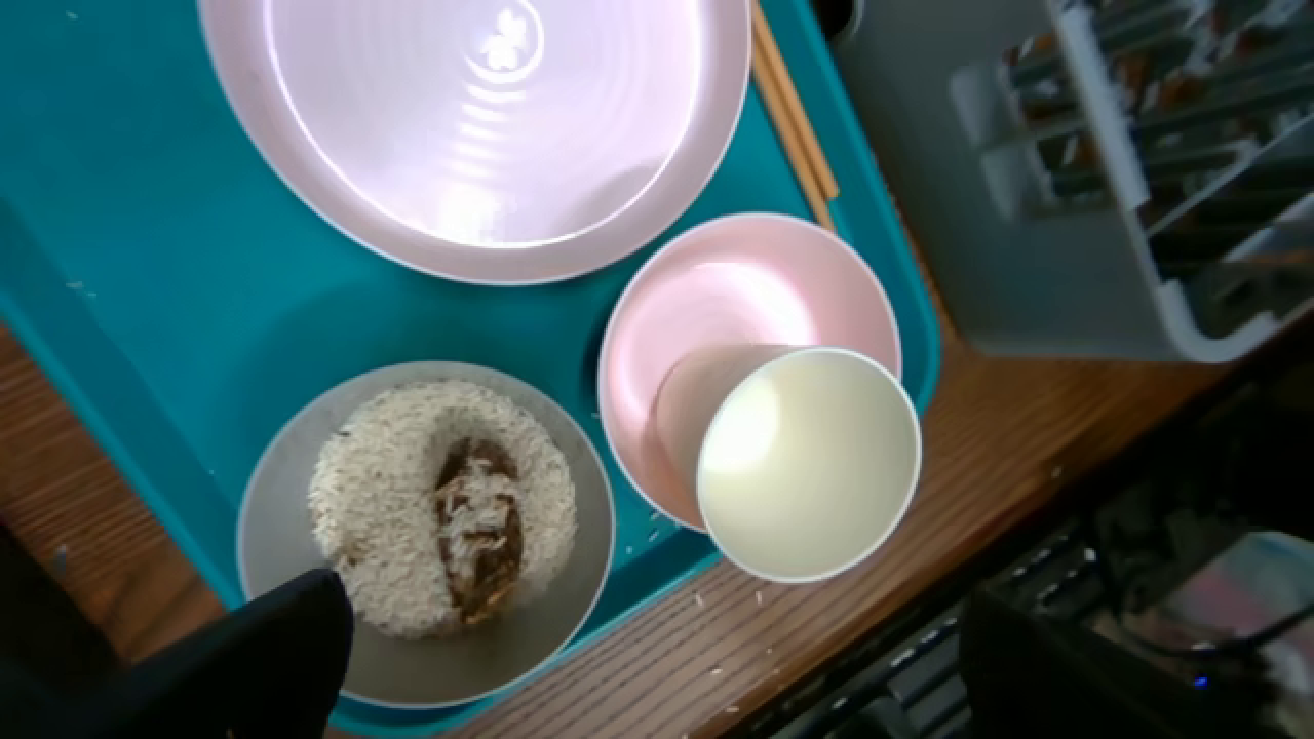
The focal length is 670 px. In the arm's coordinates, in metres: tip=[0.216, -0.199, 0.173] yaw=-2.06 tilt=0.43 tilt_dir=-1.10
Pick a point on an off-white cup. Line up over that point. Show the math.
Off-white cup: pixel (805, 462)
Spot straight below the gripper: (551, 423)
Gap right in the image ≈ 0.093 m
Gap up in the image ≈ -0.016 m
Image right, in the arm's axes = (cos(yaw), sin(yaw)) = (cos(-2.06), sin(-2.06)) = (-0.470, -0.883)
Image up, in the arm's axes = (-sin(yaw), cos(yaw)) = (0.883, -0.470)
Move = gap right · image right + gap up · image up = 0.093 · (-0.470, -0.883) + (-0.016) · (0.883, -0.470) = (-0.058, -0.075) m
Goal = tip + move = (0.216, -0.199) + (-0.058, -0.075) = (0.158, -0.274) m
Distance to move = √((-0.058)² + (-0.075)²) = 0.095 m
Lined up before the move (within 0.02 m)? 0.095 ≥ 0.02, so no
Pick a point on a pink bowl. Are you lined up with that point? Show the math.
Pink bowl: pixel (719, 308)
Spot straight below the gripper: (551, 423)
Gap right in the image ≈ 0.070 m
Gap up in the image ≈ 0.038 m
Image right, in the arm's axes = (cos(yaw), sin(yaw)) = (cos(-2.06), sin(-2.06)) = (-0.470, -0.883)
Image up, in the arm's axes = (-sin(yaw), cos(yaw)) = (0.883, -0.470)
Move = gap right · image right + gap up · image up = 0.070 · (-0.470, -0.883) + 0.038 · (0.883, -0.470) = (0.001, -0.080) m
Goal = tip + move = (0.216, -0.199) + (0.001, -0.080) = (0.217, -0.279) m
Distance to move = √(0.001² + (-0.080)²) = 0.080 m
Lined up (within 0.02 m)? 0.080 ≥ 0.02, so no
